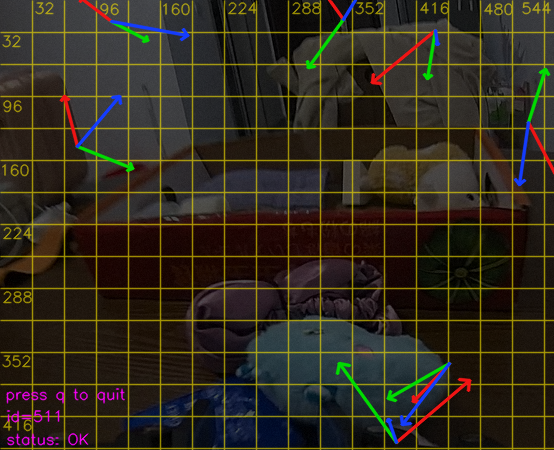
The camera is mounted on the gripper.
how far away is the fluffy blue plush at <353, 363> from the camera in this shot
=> 16.2 centimeters
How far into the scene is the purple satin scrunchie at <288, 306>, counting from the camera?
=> 23.8 centimeters
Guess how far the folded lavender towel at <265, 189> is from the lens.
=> 44.1 centimeters
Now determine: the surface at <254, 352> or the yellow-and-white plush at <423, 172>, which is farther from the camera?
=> The yellow-and-white plush at <423, 172>
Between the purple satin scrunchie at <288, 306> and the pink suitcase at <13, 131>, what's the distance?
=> 57.0 centimeters
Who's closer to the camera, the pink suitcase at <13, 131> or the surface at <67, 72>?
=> The pink suitcase at <13, 131>
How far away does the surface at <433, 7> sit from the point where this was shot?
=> 253.8 centimeters
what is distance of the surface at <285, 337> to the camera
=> 18.4 centimeters
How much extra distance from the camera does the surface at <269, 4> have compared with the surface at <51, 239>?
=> 391.9 centimeters
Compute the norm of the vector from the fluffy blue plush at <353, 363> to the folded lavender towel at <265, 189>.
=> 29.5 centimeters
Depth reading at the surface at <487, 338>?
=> 23.1 centimeters
